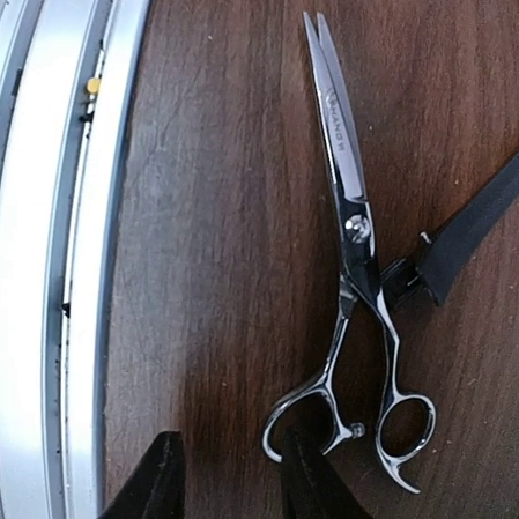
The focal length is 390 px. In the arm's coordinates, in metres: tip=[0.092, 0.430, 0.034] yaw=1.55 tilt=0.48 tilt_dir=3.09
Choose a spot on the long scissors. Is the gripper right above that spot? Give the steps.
Long scissors: at (361, 282)
Spot straight below the gripper: (231, 418)
Error right in the image ~ 0.038 m
Error up in the image ~ 0.042 m
Image right, in the arm's axes = (cos(yaw), sin(yaw)) = (cos(1.55), sin(1.55)) = (0.021, 1.000)
Image up, in the arm's axes = (-sin(yaw), cos(yaw)) = (-1.000, 0.021)
Move = error right * image right + error up * image up = 0.038 * (0.021, 1.000) + 0.042 * (-1.000, 0.021) = (-0.041, 0.039) m
New position = tip + move = (0.092, 0.430) + (-0.041, 0.039) = (0.051, 0.469) m
Distance to move = sqrt((-0.041)**2 + 0.039**2) = 0.057 m
Lined up (within 0.02 m)? 0.057 >= 0.02, so no
